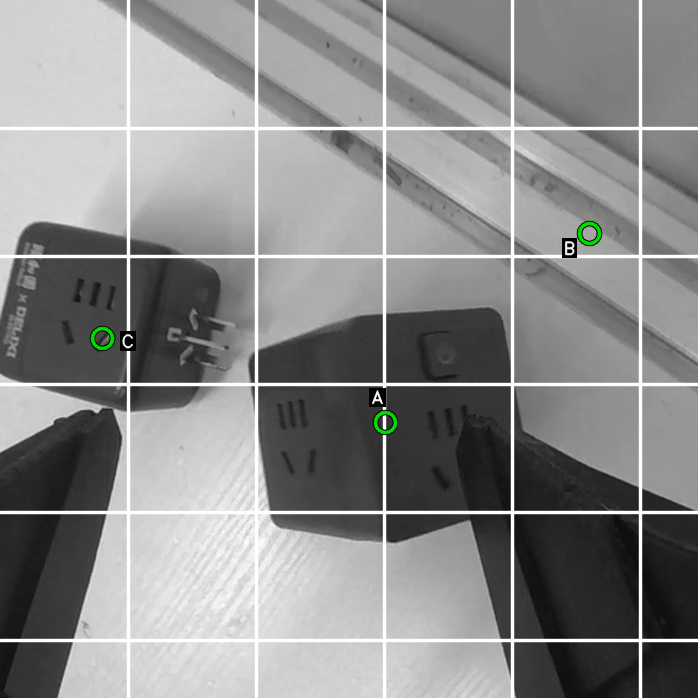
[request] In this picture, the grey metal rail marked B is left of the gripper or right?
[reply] right
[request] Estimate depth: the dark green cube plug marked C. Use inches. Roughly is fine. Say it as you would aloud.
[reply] eight inches
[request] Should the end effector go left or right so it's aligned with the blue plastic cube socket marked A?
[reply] right
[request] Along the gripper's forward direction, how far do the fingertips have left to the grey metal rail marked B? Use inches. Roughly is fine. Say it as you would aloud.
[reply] four inches
